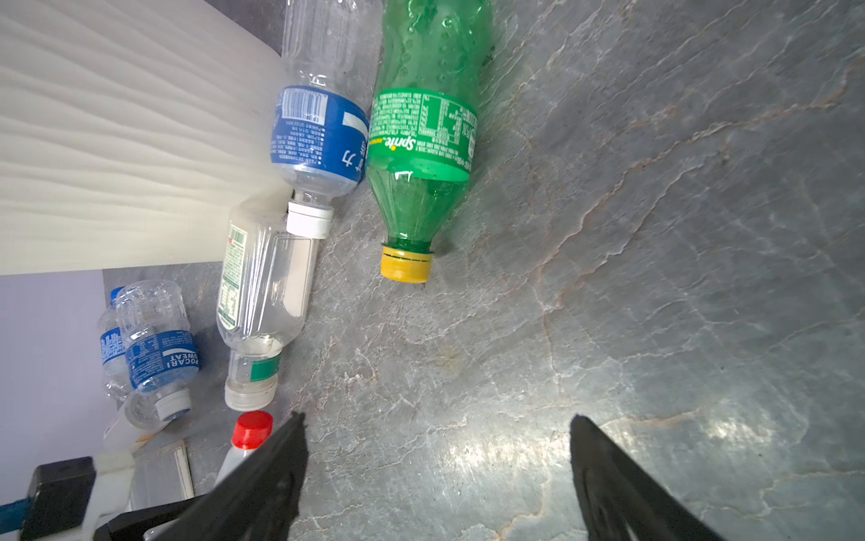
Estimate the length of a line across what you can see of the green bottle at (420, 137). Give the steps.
True size ≈ 5.5 cm
Edge pixels: (371, 132), (474, 144)
Size in the image = √((474 − 371)² + (144 − 132)²) = 104 px
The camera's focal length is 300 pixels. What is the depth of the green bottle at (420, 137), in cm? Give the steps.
Distance from the camera = focal length × true size / size in the image = 300 × 5.5 / 104 = 15.9 cm
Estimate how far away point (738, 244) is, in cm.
13.3
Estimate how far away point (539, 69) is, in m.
0.176
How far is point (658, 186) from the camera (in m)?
0.148
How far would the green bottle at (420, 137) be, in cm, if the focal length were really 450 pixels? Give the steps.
Distance from the camera = focal length × true size / size in the image = 450 × 5.5 / 104 = 23.8 cm
